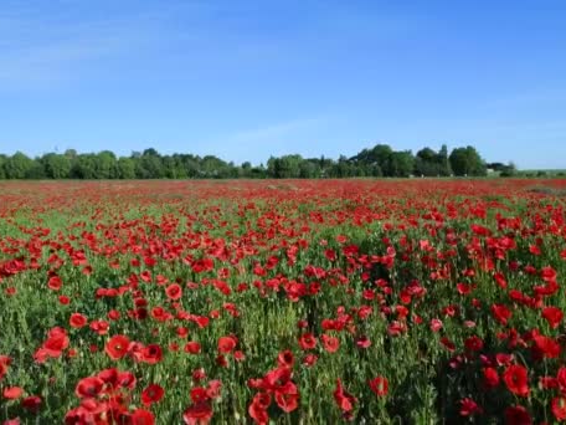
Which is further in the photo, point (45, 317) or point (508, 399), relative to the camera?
point (45, 317)

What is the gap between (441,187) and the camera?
72.0 feet

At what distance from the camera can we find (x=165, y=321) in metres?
3.45

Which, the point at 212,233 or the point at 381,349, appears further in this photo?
the point at 212,233

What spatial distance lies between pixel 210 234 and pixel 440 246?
4.89 metres

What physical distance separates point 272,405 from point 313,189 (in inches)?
841

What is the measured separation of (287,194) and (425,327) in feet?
50.7

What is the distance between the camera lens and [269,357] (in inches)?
124

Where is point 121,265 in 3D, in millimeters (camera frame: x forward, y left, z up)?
(5584, 1906, -623)

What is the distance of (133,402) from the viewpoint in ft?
8.17

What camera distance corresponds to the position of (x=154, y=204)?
54.4 ft

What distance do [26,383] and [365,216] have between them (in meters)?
6.23

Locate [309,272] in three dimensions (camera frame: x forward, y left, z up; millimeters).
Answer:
(4467, -257, -576)

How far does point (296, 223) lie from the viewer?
29.2 feet

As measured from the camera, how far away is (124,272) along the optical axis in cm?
548

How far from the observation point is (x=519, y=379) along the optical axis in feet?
5.98

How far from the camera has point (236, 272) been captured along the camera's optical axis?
518 centimetres

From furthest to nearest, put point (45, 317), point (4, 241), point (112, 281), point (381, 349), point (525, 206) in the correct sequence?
point (525, 206) → point (4, 241) → point (112, 281) → point (45, 317) → point (381, 349)

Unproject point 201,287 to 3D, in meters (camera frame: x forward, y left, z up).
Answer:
(4.44, 0.76, -0.71)

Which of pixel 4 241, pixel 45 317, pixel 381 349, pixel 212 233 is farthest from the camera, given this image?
pixel 212 233

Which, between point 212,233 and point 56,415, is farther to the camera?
point 212,233

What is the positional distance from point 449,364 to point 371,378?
48 centimetres

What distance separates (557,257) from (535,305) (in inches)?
76.9
